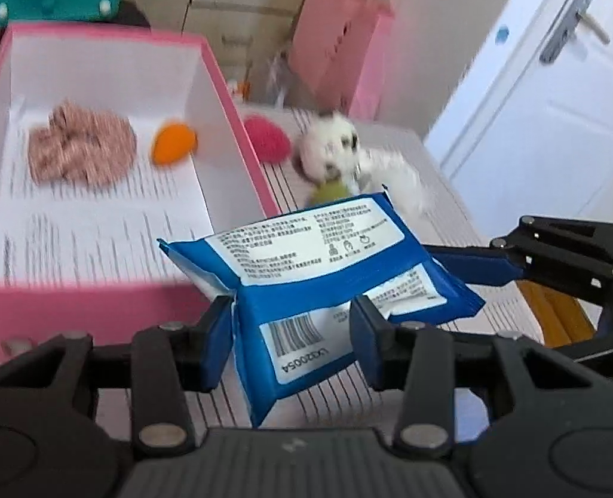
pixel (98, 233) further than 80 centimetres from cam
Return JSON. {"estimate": false}
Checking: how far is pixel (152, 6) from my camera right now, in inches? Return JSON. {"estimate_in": 39.2}
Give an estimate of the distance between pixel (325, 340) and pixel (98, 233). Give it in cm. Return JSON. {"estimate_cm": 26.6}
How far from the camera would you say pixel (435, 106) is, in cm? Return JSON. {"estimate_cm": 84.6}
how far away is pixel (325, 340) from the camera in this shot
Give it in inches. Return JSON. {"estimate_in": 6.3}
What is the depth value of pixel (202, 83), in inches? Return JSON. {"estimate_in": 16.2}
